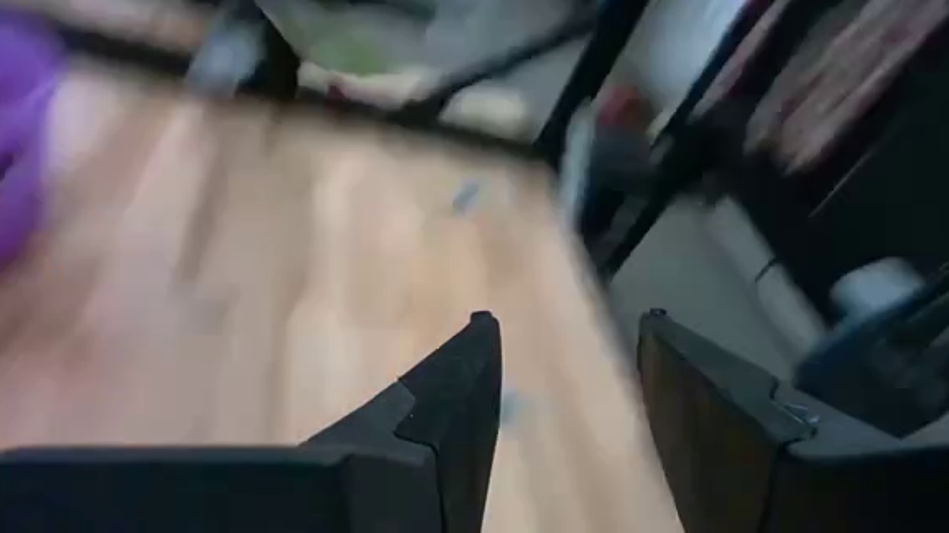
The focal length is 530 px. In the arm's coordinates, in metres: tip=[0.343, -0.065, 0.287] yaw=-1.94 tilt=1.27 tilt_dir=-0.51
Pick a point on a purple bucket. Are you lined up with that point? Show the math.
Purple bucket: pixel (27, 50)
Spot straight below the gripper: below the image
Error right in the image ≈ -0.297 m
Error up in the image ≈ 0.280 m
Image right, in the arm's axes = (cos(yaw), sin(yaw)) = (cos(-1.94), sin(-1.94)) = (-0.361, -0.933)
Image up, in the arm's axes = (-sin(yaw), cos(yaw)) = (0.933, -0.361)
Move = error right · image right + error up · image up = -0.297 · (-0.361, -0.933) + 0.280 · (0.933, -0.361) = (0.368, 0.176) m
New position = tip + move = (0.343, -0.065) + (0.368, 0.176) = (0.711, 0.111) m
Length of the move = √(0.368² + 0.176²) = 0.408 m
Lined up (within 0.02 m)? 0.408 ≥ 0.02, so no
